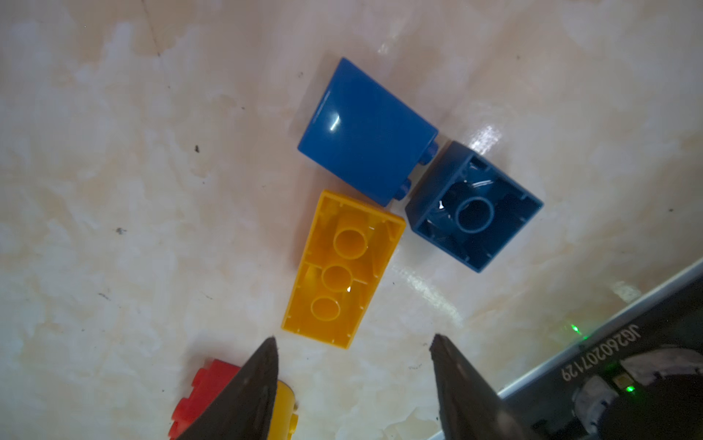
Getting the TCP in line with the yellow lego near 355,233 takes 0.2 centimetres to the right and 3.7 centimetres up.
In the left-right direction, the blue block near 469,208 is displaced from the claw by 4.4 centimetres to the right.
The remaining forward travel before the fingers are even with the yellow lego near 355,233 is 2.1 centimetres.
The blue block near 469,208 lies ahead of the gripper tips, along the gripper axis, by 1.9 centimetres.
